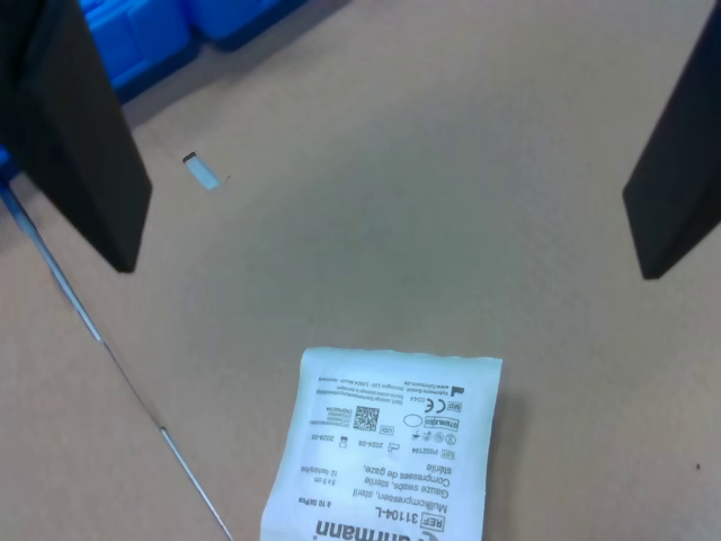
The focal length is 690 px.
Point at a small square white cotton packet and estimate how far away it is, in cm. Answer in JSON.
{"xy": [384, 462], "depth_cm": 22.8}
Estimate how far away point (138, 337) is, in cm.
29.9
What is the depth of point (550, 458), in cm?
25.3
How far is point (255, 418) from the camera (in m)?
0.274
